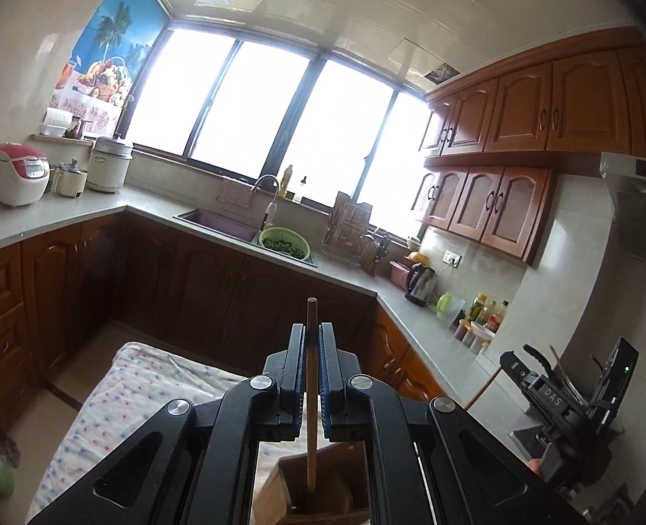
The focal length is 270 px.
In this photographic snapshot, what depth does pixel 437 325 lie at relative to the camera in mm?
1277

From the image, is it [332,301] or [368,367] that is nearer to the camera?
[368,367]

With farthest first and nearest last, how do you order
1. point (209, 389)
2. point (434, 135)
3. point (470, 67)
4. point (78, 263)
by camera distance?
1. point (434, 135)
2. point (470, 67)
3. point (78, 263)
4. point (209, 389)

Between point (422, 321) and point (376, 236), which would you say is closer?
point (422, 321)

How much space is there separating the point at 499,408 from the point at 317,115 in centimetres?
208.3

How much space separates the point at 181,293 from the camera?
128.3cm

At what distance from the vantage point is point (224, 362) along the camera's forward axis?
1433 mm

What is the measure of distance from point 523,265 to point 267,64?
219.8cm

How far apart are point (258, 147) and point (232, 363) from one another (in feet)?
4.969

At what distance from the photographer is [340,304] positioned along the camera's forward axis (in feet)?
4.629

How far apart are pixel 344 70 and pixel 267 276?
1728mm

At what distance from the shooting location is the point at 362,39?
1.364m

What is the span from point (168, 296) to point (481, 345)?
1.575 metres

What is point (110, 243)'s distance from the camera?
1.063 m

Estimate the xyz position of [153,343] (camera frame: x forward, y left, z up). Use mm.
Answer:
(1307, 989, -478)

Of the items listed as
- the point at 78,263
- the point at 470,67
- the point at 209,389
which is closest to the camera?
the point at 209,389

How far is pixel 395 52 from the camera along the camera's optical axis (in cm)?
136.7

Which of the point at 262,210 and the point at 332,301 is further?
the point at 262,210

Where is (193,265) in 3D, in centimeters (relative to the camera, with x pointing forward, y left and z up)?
(124.6, 64.8, -1.3)

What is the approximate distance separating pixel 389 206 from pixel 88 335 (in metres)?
2.270

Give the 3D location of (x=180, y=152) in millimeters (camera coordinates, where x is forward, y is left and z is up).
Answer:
(1743, 1081, 846)

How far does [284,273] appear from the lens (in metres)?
1.325

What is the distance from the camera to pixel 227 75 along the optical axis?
5.389 feet
